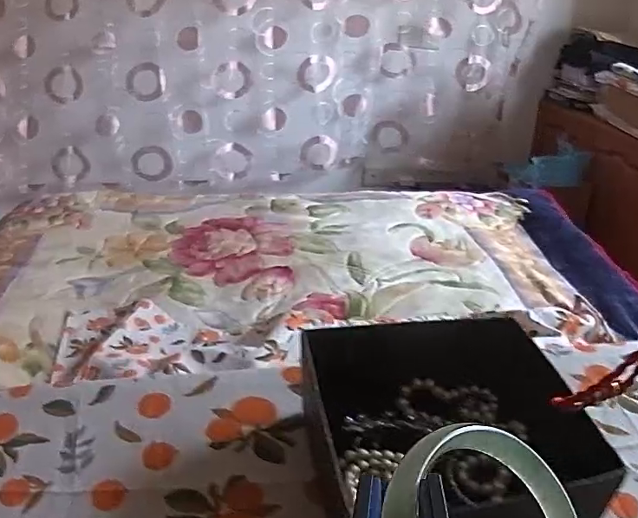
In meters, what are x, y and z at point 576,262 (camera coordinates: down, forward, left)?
(-0.008, 1.143, -0.593)

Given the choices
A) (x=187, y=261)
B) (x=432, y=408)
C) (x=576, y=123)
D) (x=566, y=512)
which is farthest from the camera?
(x=576, y=123)

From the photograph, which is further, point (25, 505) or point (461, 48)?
point (461, 48)

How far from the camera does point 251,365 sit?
2.367 ft

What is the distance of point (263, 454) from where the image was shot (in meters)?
0.28

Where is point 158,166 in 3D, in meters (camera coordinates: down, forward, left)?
(-0.376, 2.021, 0.633)

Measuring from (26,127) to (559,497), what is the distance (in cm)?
218.2

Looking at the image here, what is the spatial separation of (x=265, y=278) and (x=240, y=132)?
1163mm

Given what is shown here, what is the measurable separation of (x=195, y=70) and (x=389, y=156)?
2.790ft

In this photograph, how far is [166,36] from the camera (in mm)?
1807

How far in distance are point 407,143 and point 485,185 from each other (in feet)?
1.25

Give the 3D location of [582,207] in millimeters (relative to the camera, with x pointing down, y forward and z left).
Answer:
(-225, 1840, -976)

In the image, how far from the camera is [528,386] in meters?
0.28

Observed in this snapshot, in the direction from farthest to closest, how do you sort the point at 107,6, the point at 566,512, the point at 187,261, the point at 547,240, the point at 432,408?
the point at 107,6 > the point at 547,240 > the point at 187,261 > the point at 432,408 > the point at 566,512

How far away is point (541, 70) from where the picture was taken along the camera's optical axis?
207.2 cm

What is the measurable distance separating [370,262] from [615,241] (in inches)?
44.91

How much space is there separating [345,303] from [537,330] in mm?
327

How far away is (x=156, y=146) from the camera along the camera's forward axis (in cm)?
198.8

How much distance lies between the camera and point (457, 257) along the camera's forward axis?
111.8 cm

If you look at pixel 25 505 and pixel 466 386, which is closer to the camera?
pixel 25 505

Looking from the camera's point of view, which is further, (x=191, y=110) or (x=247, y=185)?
(x=247, y=185)

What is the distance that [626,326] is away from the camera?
2.964 feet

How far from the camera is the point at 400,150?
7.044 ft
